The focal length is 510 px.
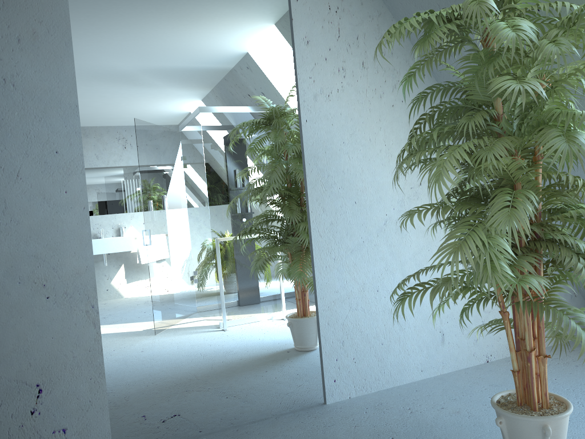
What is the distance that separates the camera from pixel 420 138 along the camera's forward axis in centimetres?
191

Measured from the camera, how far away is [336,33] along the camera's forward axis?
2.81 m

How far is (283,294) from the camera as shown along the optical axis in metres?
2.68

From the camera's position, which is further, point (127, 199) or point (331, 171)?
point (331, 171)

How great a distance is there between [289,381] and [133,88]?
1.68 m

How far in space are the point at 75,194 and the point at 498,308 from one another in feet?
8.45

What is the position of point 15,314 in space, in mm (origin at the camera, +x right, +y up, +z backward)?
(-1194, -409, -2181)

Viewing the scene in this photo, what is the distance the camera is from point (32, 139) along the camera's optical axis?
7.28 feet

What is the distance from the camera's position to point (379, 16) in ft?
9.58

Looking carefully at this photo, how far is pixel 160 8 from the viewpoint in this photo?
2455 millimetres

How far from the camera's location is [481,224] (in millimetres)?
1681

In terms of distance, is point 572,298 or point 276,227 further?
point 572,298

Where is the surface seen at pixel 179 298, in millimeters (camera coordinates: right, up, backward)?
(-550, -386, -2471)

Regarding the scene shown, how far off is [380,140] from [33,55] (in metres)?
1.80

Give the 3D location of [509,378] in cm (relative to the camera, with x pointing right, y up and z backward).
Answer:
(124, -91, -290)

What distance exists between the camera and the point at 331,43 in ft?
9.18

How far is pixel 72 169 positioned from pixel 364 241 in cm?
155

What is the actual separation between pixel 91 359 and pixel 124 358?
146mm

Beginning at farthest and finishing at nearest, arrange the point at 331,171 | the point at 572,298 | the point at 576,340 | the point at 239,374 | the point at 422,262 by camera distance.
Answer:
the point at 572,298
the point at 422,262
the point at 331,171
the point at 239,374
the point at 576,340

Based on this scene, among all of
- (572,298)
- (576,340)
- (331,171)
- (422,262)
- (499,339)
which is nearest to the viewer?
(576,340)

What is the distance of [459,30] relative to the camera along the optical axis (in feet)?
6.39

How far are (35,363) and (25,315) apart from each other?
21 centimetres

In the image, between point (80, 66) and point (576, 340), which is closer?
point (576, 340)
